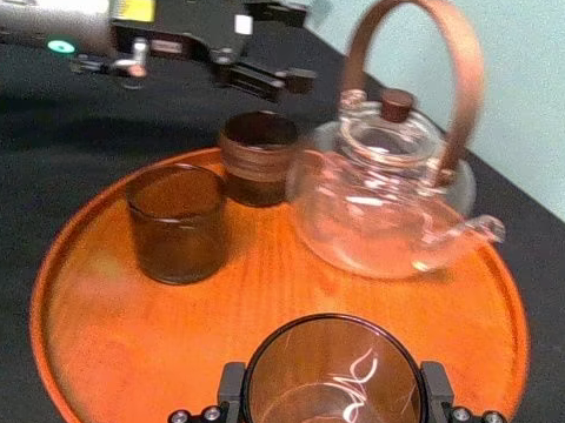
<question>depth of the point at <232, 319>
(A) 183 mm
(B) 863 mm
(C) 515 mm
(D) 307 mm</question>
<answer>(D) 307 mm</answer>
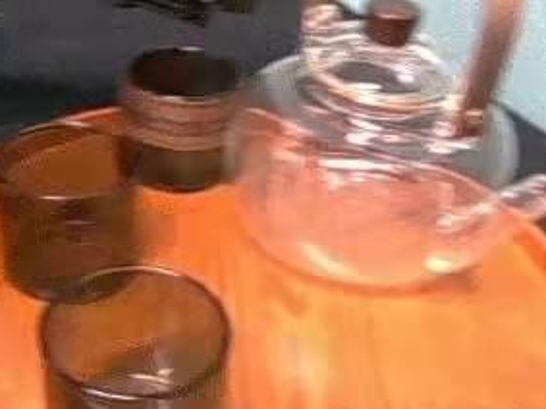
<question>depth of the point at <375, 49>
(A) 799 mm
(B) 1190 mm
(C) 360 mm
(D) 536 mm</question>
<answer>(C) 360 mm</answer>
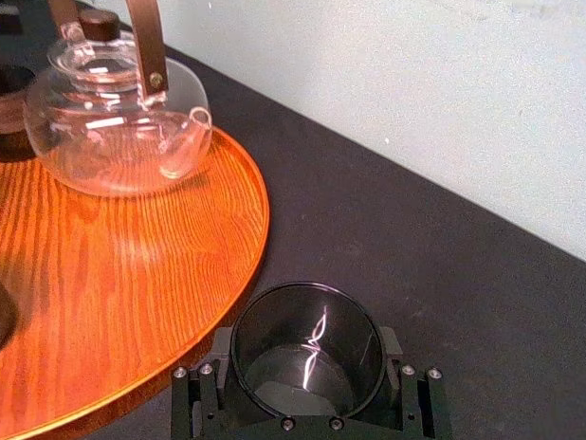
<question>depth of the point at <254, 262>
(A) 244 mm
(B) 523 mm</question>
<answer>(A) 244 mm</answer>
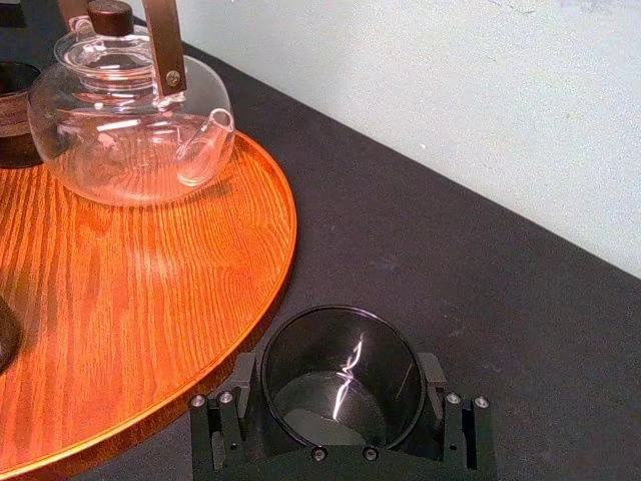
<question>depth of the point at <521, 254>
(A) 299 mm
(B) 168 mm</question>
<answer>(A) 299 mm</answer>
